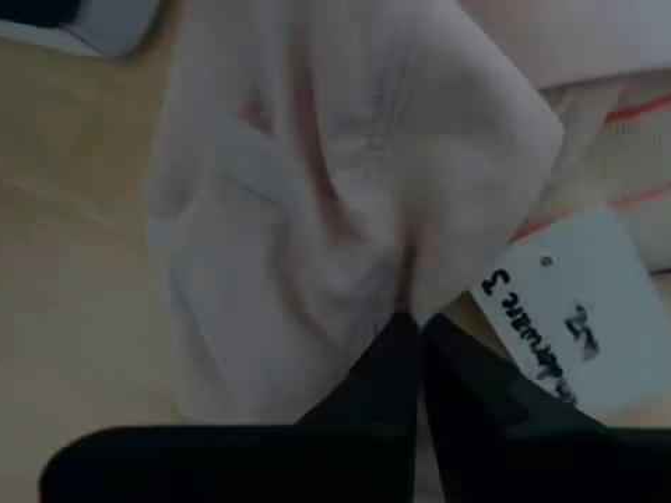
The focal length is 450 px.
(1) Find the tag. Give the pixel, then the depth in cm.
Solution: column 575, row 324, 10 centimetres
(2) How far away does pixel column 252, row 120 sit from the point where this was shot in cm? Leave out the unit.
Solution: 11
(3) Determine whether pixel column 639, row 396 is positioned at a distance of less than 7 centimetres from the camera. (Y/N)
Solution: N
